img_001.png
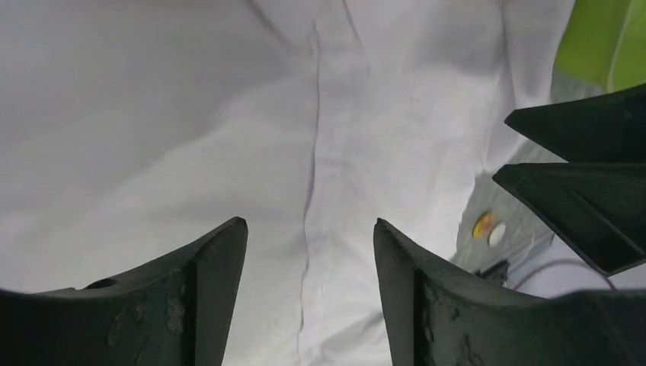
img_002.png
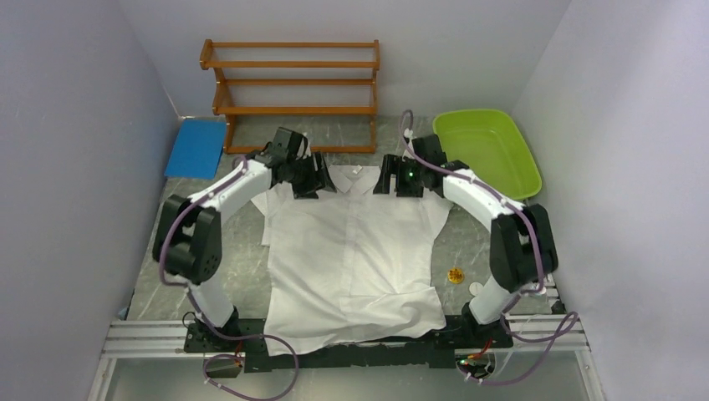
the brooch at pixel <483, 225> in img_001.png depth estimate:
19.1 inches.
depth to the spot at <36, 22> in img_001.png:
5.8 inches.
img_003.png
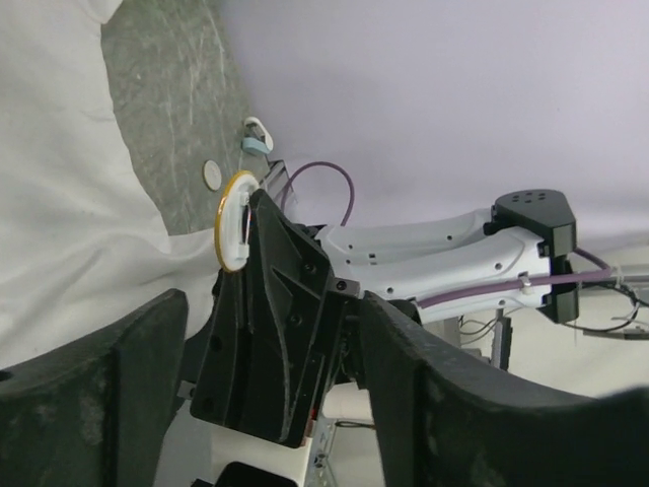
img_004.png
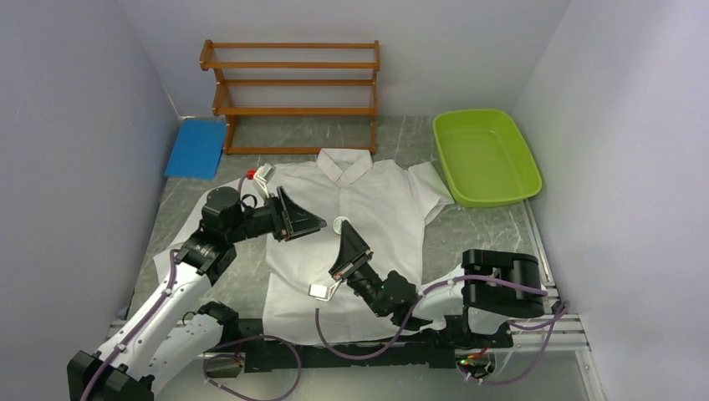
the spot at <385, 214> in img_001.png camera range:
13.4 inches.
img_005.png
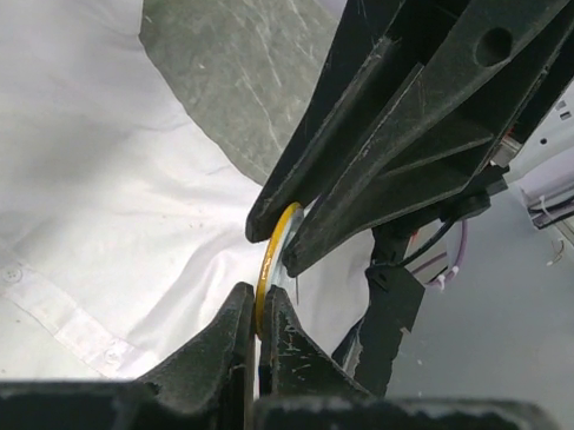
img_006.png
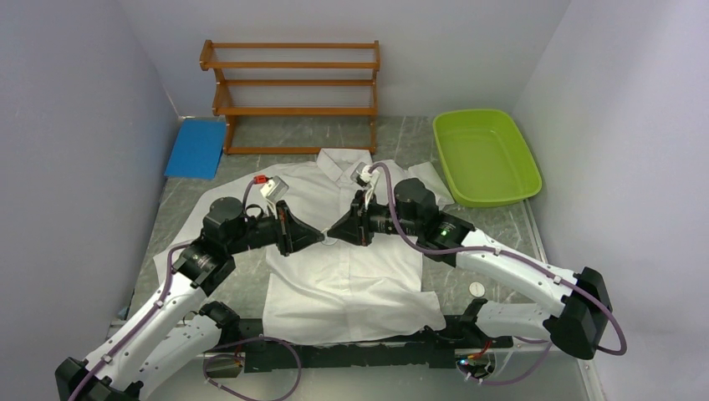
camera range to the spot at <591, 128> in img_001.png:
9.0 inches.
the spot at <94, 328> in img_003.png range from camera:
14.4 inches.
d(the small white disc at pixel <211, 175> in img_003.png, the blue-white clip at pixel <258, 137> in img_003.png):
6.0 inches.
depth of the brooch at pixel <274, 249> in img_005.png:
5.7 inches.
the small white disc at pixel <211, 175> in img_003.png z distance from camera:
23.3 inches.
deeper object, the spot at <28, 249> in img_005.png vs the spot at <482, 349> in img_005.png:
The spot at <482, 349> in img_005.png.
